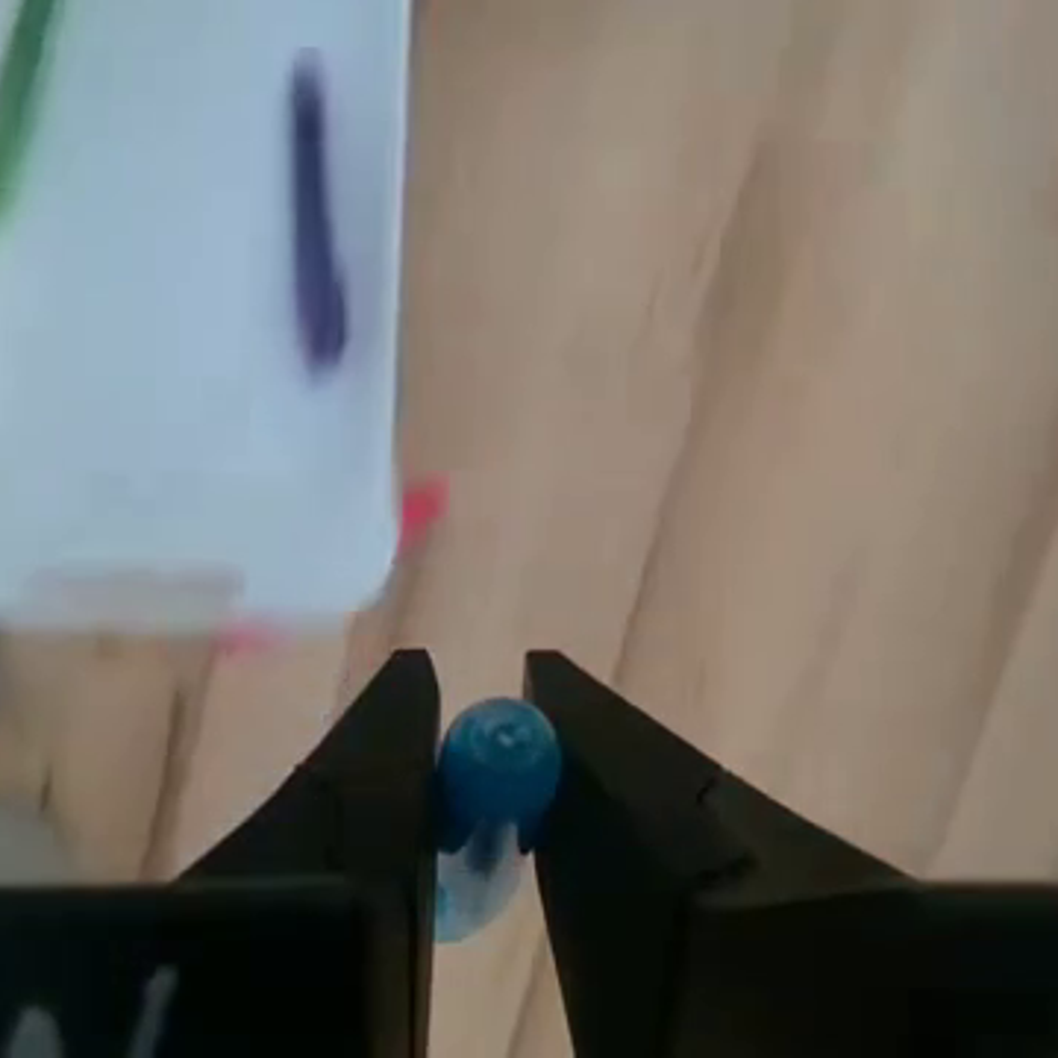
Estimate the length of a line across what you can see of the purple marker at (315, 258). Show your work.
Physical size ~ 9.1 cm
Edges: (297, 60), (326, 367)
Apparent size = sqrt((326 - 297)**2 + (367 - 60)**2) = 308 px
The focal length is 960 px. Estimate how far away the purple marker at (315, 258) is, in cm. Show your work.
Distance from the camera = focal length * physical size / apparent size = 960 * 9.1 / 308 = 28.4 cm
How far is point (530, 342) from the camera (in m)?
0.31
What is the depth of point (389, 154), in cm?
29.1
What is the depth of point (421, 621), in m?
0.32
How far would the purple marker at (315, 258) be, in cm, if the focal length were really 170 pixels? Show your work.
Distance from the camera = focal length * physical size / apparent size = 170 * 9.1 / 308 = 5.0 cm
